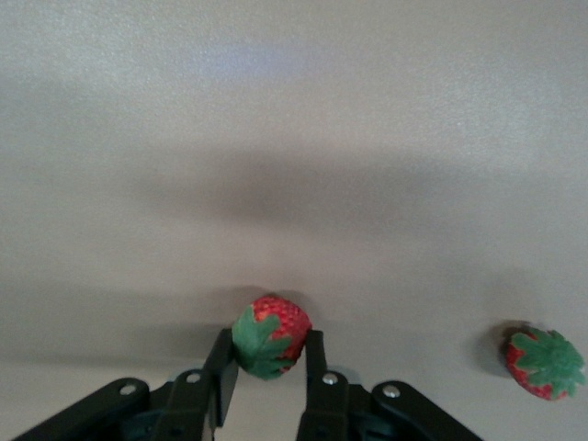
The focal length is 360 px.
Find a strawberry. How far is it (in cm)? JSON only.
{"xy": [270, 331], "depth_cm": 13.9}
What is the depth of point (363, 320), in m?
0.170
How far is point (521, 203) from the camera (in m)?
0.162
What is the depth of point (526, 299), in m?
0.176
